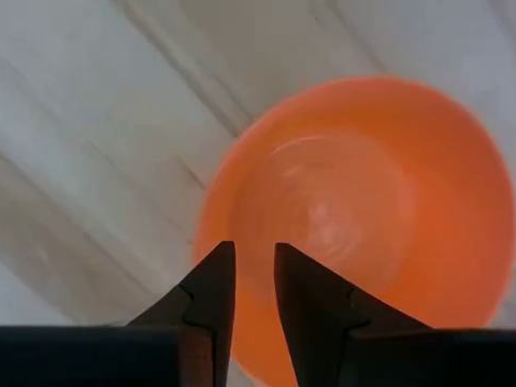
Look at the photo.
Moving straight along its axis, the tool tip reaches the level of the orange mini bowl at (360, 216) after 5 cm.
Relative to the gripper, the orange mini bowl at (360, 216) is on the right.
